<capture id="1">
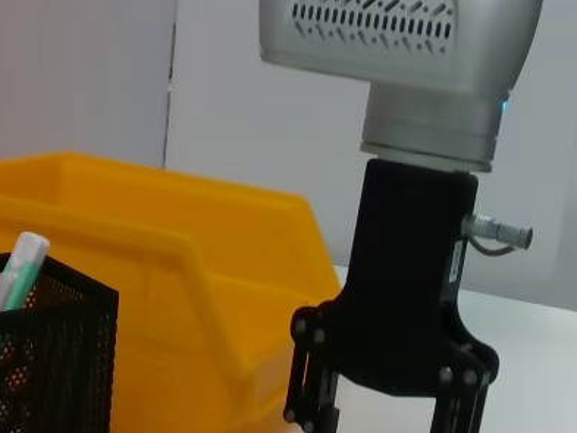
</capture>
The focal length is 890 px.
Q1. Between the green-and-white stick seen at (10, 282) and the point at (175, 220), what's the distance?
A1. around 18.8 centimetres

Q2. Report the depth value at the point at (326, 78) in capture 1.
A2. around 84.8 centimetres

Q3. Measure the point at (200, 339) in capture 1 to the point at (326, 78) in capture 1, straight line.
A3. around 45.6 centimetres

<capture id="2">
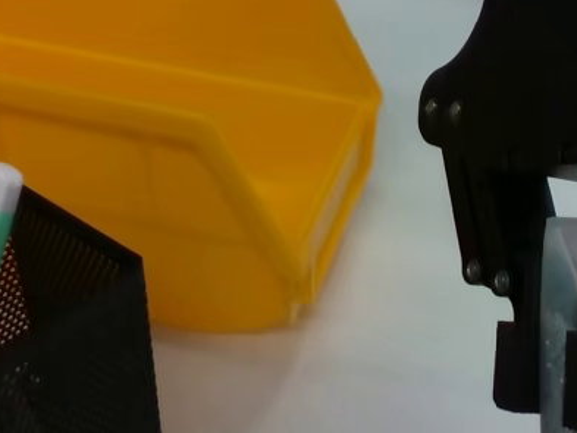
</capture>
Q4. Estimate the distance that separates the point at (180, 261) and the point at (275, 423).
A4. around 7.4 centimetres

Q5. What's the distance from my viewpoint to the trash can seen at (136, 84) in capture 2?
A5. around 45.9 centimetres

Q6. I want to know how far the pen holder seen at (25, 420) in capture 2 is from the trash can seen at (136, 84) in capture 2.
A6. around 24.2 centimetres

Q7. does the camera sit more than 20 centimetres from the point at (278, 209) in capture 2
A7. yes

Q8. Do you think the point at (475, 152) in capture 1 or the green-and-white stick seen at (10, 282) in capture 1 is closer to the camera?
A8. the point at (475, 152) in capture 1

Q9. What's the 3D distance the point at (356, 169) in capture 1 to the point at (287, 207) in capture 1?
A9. around 31.9 centimetres

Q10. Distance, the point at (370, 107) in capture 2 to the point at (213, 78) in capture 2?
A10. around 8.0 centimetres

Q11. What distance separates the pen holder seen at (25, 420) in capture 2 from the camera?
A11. around 25.0 centimetres

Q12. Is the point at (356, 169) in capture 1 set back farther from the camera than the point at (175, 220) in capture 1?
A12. yes

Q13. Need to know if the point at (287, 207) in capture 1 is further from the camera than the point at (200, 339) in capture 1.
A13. yes

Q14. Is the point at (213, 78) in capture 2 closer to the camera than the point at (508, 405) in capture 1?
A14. yes

